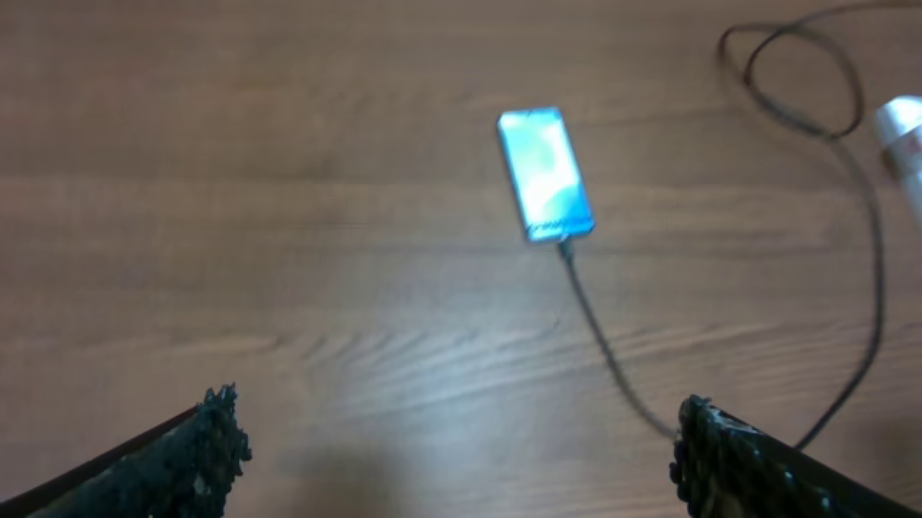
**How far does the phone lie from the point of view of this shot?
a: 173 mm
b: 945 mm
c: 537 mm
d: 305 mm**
c

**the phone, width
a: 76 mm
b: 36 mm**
a

